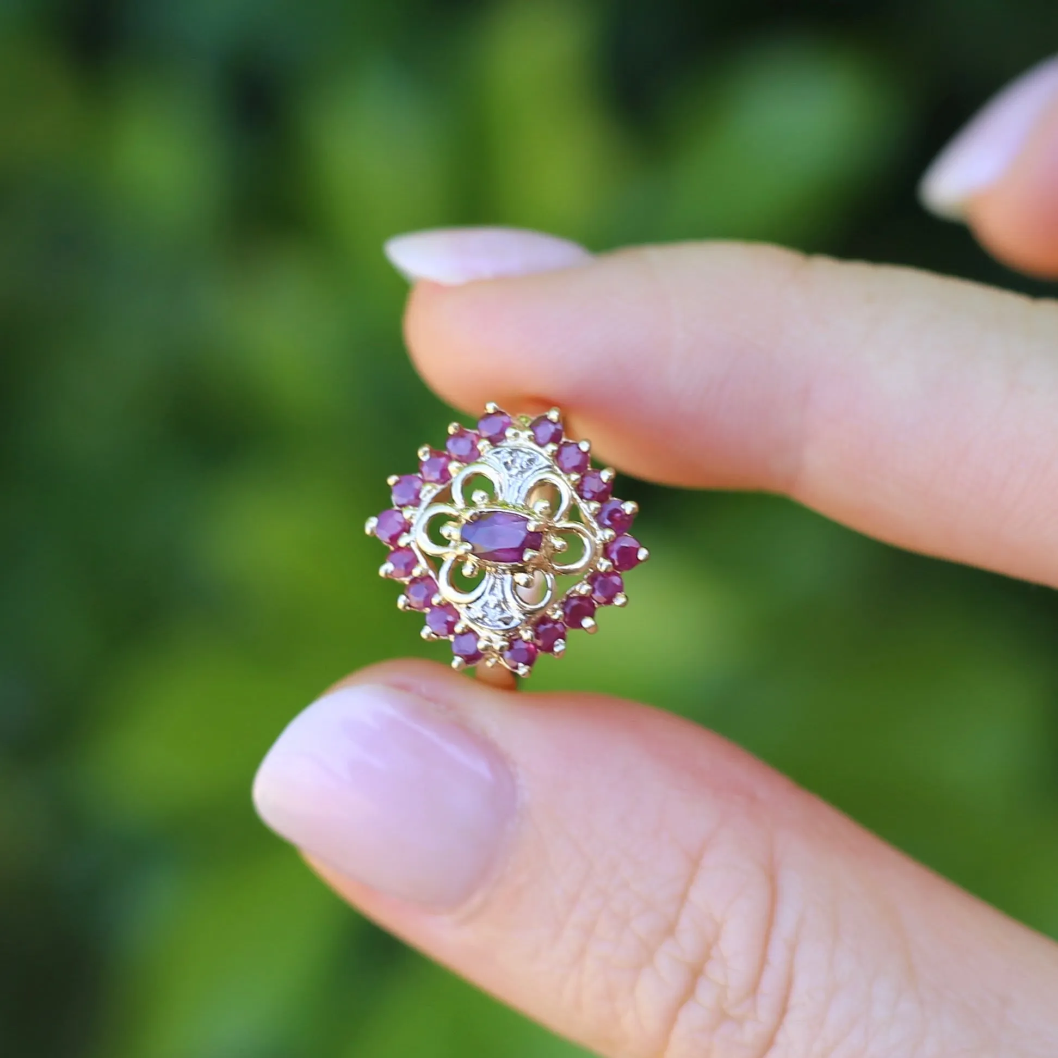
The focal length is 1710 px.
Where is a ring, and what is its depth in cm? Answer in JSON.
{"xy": [507, 540], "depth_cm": 10.4}
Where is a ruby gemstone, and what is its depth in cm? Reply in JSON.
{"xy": [500, 537], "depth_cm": 10.4}
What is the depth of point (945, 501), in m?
0.112
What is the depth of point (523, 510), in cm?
10.5
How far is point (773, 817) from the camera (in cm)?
10.5
